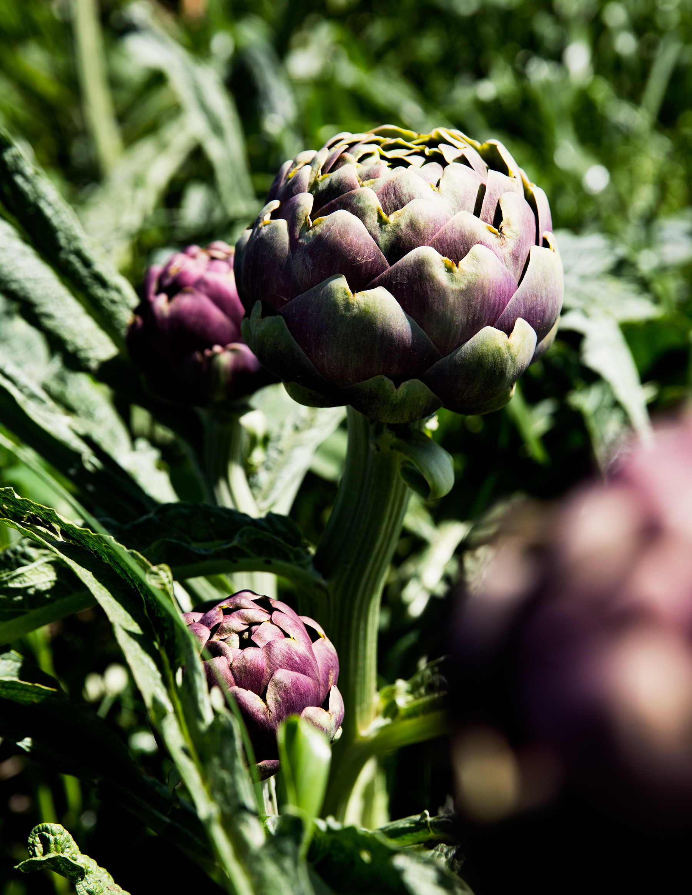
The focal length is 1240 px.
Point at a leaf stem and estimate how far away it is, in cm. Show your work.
Position in the image: (361, 568)
Edge pixels: (330, 805), (372, 421)
Span in the image = √((372 - 330)² + (805 - 421)²) = 386 px
Actual span ≈ 12.5 cm
Distance = focal length × actual span / span in the image = 1240 × 12.5 / 386 = 40.2 cm
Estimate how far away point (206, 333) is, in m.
0.421
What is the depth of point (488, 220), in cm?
34.8
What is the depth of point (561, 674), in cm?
21.4
